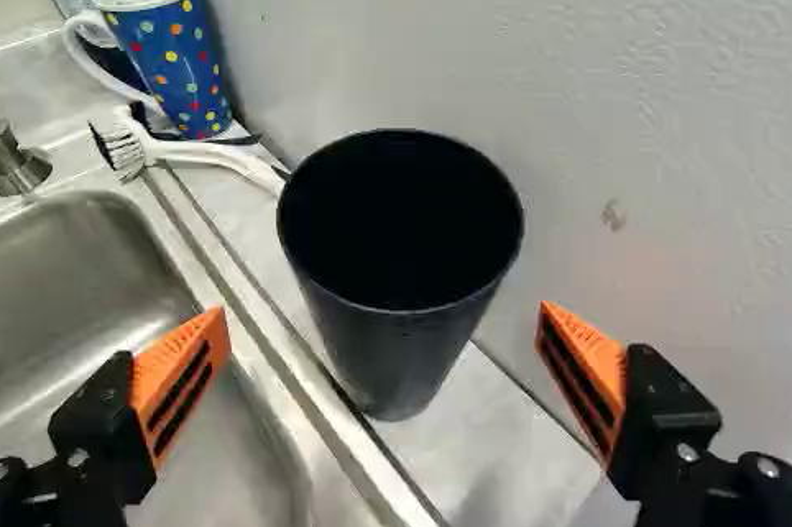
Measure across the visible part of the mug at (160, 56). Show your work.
Real span ~ 12.6 cm
Endpoints: (92, 76), (215, 41)
Span in pixels = sqrt((215 - 92)**2 + (76 - 41)**2) = 128 px
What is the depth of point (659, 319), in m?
0.152
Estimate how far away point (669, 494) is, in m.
0.093
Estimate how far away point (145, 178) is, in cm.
39.0
